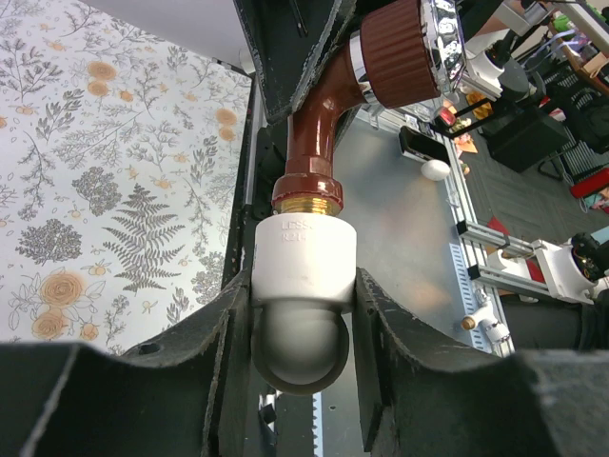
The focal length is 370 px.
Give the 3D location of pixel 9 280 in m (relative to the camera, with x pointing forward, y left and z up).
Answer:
(0.394, 0.321, -0.054)

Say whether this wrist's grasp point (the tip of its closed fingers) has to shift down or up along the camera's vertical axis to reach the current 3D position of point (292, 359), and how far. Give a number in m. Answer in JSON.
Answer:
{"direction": "down", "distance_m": 0.022}

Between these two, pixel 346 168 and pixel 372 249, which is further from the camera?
pixel 346 168

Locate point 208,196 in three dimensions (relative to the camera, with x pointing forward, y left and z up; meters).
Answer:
(0.569, 0.155, 0.050)

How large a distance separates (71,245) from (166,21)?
1.592 ft

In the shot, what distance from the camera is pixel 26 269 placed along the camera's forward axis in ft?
1.331

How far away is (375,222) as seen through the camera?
731mm

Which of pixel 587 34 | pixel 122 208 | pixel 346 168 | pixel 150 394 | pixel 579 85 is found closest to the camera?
pixel 150 394

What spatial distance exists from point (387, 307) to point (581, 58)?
11.868ft

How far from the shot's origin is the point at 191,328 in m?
0.087

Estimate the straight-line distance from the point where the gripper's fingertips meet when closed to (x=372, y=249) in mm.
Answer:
553

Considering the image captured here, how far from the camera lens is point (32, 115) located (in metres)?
0.490

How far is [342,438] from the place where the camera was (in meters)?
0.490

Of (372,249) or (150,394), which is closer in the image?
(150,394)

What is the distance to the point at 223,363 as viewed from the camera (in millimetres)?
80

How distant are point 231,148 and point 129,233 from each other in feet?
0.770

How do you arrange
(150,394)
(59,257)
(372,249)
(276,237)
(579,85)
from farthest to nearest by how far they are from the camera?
(579,85) → (372,249) → (59,257) → (276,237) → (150,394)

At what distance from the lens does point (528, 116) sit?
2968mm

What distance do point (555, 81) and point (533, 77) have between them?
1.997 m

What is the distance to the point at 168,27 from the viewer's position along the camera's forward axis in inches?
27.59

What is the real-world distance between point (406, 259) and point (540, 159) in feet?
10.111

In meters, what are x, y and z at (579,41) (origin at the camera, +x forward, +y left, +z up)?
(2.799, -2.038, 1.426)

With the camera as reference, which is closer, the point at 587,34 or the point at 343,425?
the point at 343,425

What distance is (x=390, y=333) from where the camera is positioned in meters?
0.083

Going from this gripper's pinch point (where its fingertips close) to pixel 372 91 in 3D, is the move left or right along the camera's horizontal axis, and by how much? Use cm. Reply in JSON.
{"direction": "right", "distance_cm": 2.6}

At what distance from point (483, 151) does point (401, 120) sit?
2.478 meters

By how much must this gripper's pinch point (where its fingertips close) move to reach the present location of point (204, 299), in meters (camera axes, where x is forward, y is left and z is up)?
(0.342, 0.138, -0.072)
